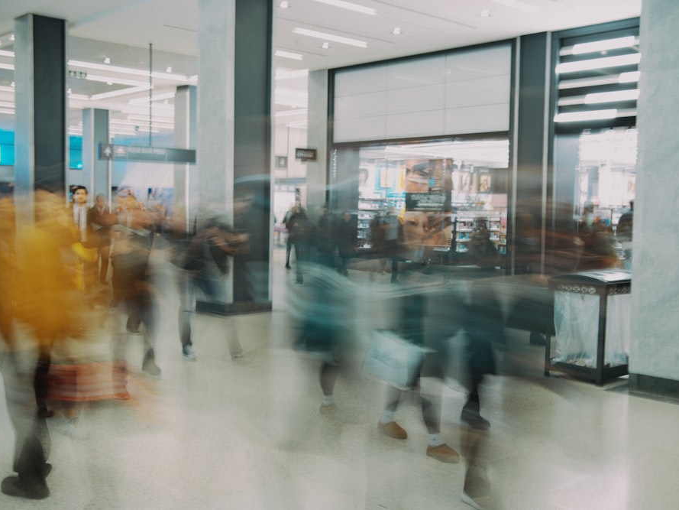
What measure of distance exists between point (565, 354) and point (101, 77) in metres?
18.6

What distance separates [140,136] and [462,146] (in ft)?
82.6

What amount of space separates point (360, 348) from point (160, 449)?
5.11ft

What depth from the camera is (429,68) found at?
50.9ft

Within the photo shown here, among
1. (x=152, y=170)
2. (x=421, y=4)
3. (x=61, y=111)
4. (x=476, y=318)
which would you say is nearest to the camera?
(x=476, y=318)

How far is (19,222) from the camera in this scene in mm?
4236

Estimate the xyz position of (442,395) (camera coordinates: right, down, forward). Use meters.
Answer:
(0.96, 1.31, 6.31)

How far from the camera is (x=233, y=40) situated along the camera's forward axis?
10.3 metres

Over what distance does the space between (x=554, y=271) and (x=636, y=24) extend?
8.81 metres

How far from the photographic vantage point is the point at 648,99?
20.5 feet

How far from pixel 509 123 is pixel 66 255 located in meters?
11.4

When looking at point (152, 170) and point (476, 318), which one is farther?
point (152, 170)

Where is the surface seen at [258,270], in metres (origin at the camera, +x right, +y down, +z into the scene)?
(-1.30, 0.24, 10.82)

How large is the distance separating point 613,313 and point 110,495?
16.7ft

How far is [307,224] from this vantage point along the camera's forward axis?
13.8 ft

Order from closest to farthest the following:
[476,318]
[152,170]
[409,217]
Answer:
[476,318]
[409,217]
[152,170]

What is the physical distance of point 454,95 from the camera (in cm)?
1498

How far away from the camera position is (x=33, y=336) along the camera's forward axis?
4030 millimetres

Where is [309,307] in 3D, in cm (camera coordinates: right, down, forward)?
(-19, 34, 439)

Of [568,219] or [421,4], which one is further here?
[421,4]

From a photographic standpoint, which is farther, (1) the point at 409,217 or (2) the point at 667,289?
(2) the point at 667,289

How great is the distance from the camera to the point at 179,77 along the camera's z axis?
20783 mm

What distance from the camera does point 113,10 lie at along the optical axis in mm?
13284
